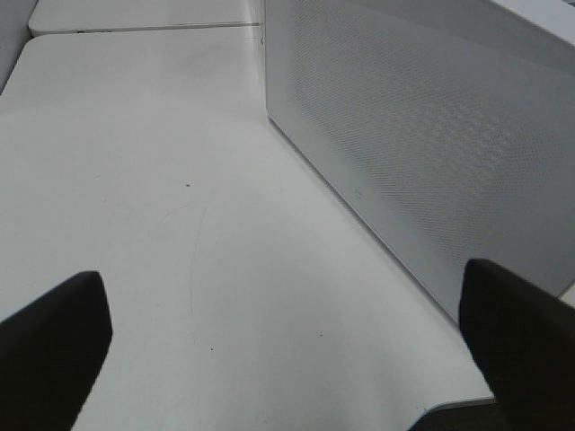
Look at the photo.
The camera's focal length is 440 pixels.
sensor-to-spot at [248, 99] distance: 22.8 inches.
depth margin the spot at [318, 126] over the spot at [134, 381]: 3.8 inches.
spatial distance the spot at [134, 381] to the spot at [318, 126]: 10.9 inches.
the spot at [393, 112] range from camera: 13.1 inches.
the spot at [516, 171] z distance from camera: 10.2 inches.
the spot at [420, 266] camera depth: 15.3 inches.
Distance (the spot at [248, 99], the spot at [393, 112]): 11.2 inches.
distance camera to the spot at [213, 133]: 21.0 inches.
